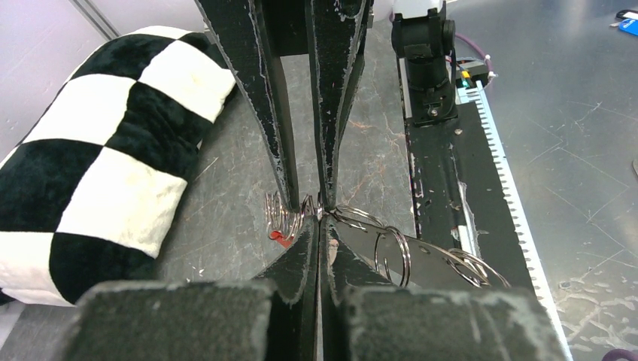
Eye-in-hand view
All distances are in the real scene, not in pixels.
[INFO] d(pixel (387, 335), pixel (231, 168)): 61.8 centimetres
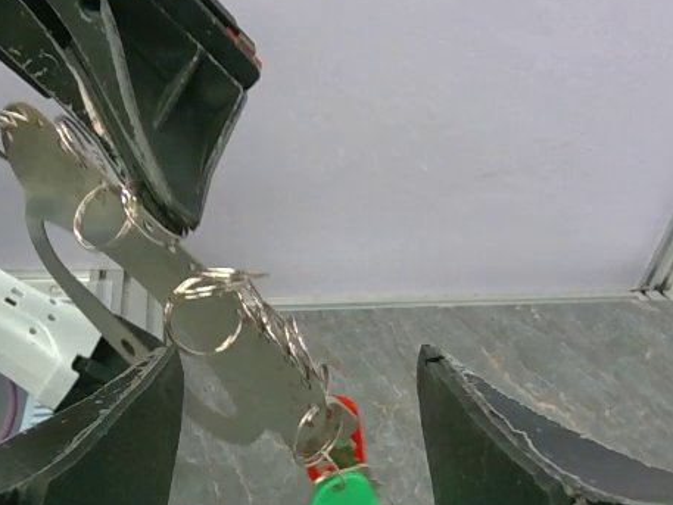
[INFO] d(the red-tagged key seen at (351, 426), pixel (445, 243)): 69.6 centimetres
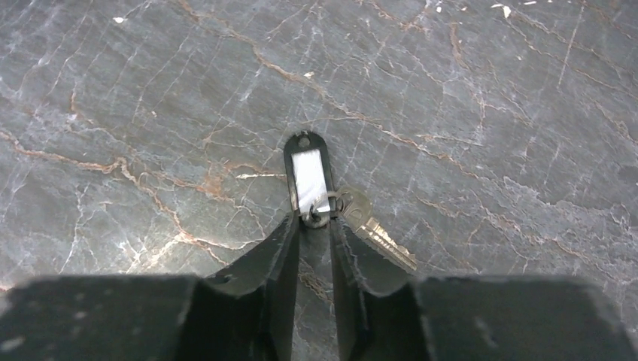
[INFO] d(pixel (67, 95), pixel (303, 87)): 11.9 centimetres
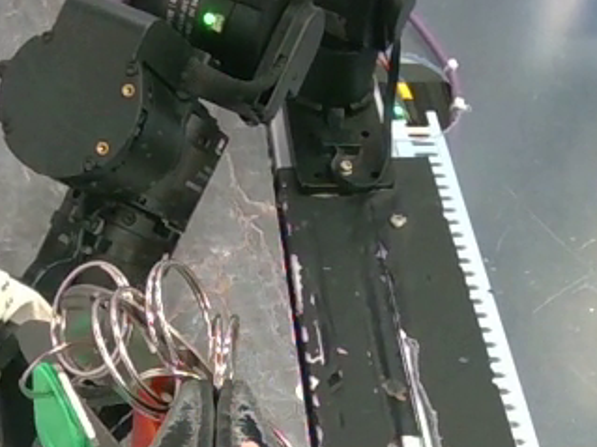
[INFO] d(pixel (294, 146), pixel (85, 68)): 31.5 centimetres
